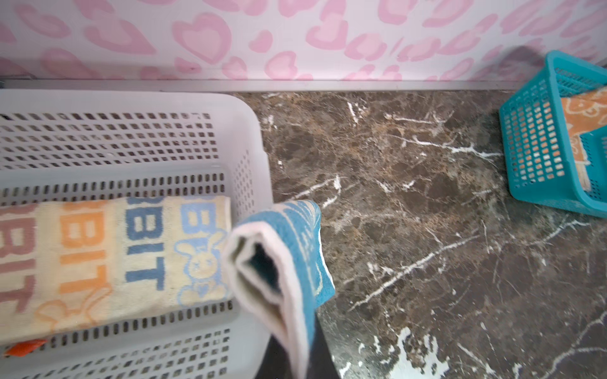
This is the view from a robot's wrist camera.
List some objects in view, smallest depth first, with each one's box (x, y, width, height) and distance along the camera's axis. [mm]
- cream towel: [0, 196, 231, 148]; 220 mm
- white plastic basket: [0, 90, 272, 289]; 221 mm

